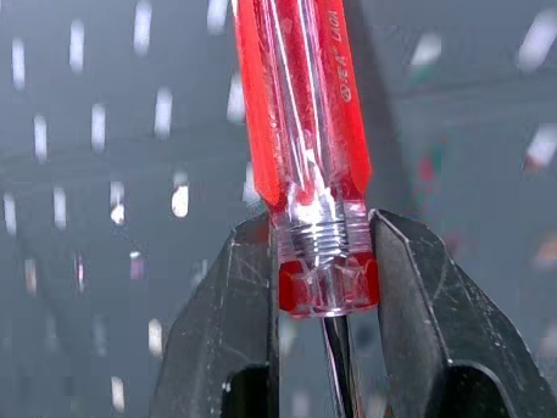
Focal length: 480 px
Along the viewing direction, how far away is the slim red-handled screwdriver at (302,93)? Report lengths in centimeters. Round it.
10cm
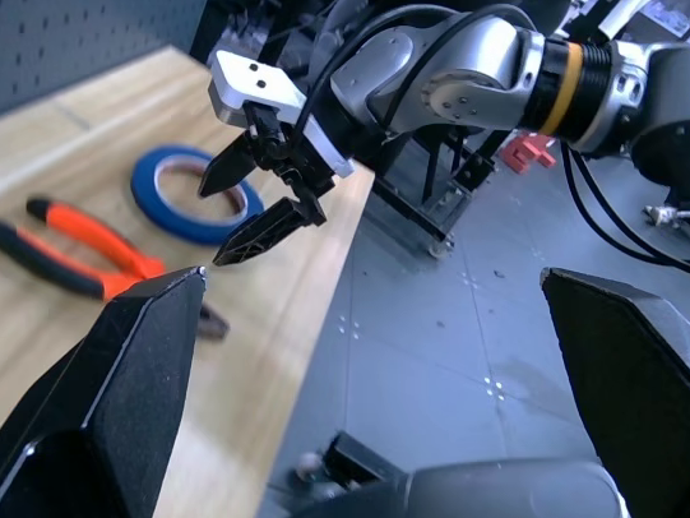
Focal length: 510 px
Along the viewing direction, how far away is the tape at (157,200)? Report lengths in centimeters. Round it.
37cm
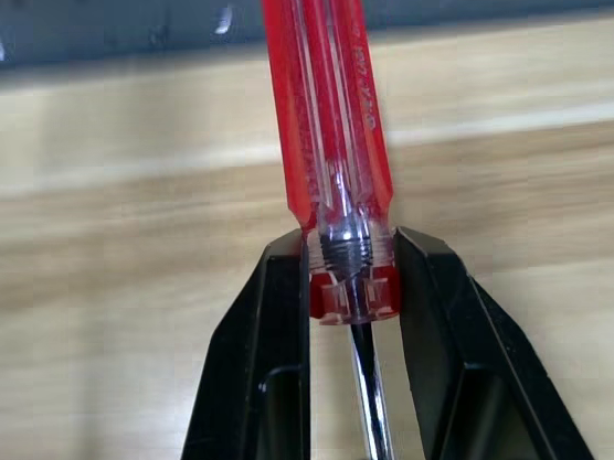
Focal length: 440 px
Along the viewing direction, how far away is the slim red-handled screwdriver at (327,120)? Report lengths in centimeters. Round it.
10cm
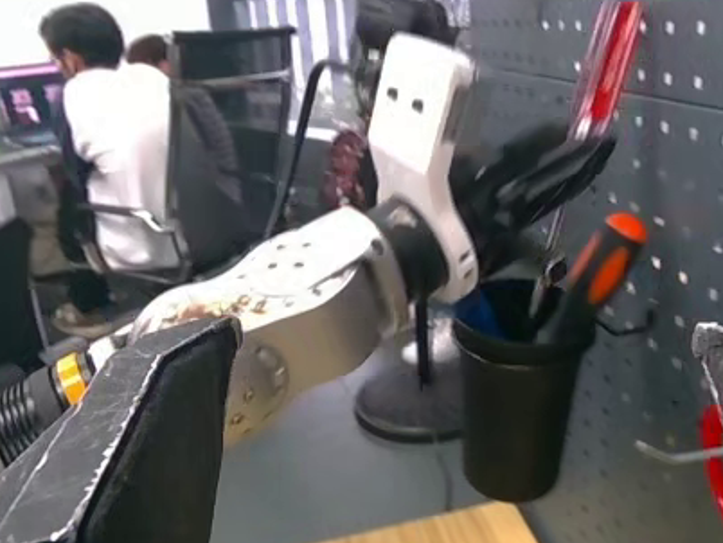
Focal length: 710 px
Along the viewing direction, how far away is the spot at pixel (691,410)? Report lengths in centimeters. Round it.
35cm
